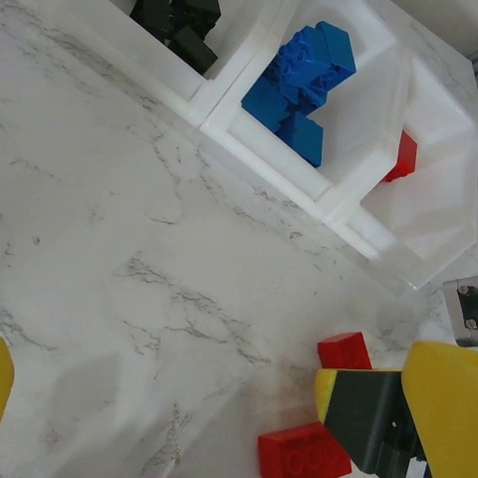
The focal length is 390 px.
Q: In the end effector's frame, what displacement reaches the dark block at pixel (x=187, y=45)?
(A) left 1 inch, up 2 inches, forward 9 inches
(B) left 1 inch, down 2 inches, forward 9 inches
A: A
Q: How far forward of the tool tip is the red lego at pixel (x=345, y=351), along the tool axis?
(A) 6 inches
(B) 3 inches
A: A
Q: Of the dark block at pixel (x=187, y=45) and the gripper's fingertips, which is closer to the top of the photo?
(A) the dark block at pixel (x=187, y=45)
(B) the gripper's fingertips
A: A
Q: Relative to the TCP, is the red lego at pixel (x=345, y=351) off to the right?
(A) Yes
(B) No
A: A
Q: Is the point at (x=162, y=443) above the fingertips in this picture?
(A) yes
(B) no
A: B
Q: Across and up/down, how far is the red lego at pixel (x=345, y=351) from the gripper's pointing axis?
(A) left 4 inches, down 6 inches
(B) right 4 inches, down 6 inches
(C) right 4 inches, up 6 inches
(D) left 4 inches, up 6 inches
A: B
